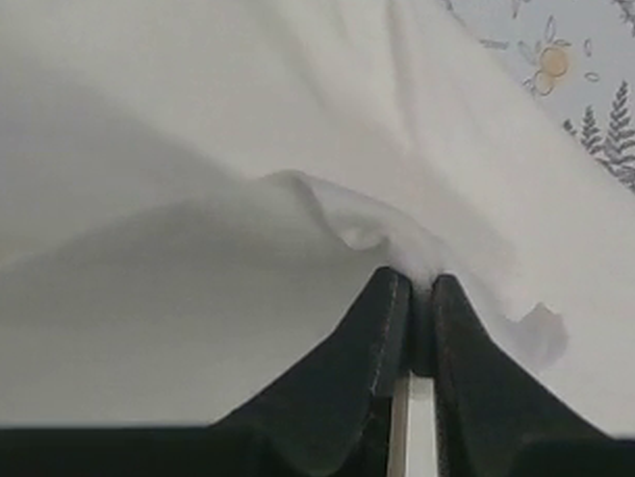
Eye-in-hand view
<question>The spot at pixel (90, 217) or the spot at pixel (613, 171): which one is farther away from the camera?</question>
<answer>the spot at pixel (613, 171)</answer>
<question>depth from camera for the spot at pixel (544, 398)</question>
<answer>8.7 centimeters</answer>
<question>Please tell me the depth of the spot at pixel (540, 128) as seen from the camera.</question>
<answer>31.9 centimeters</answer>
<question>What distance separates the spot at pixel (511, 61) from the camera?</question>
<answer>31.4 centimeters</answer>
<question>If I'm looking through this camera, how far away is the spot at pixel (481, 61)?</question>
<answer>30.9 centimeters</answer>
<question>From where this photo was taken, how far away is the spot at pixel (365, 434)?</question>
<answer>7.7 centimeters</answer>
<question>Tell me the distance between the spot at pixel (613, 171) and the spot at pixel (481, 61).</question>
<answer>7.7 centimeters</answer>
<question>How far are the spot at pixel (365, 434) and the spot at pixel (90, 217) from each other?</question>
<answer>21.5 centimeters</answer>
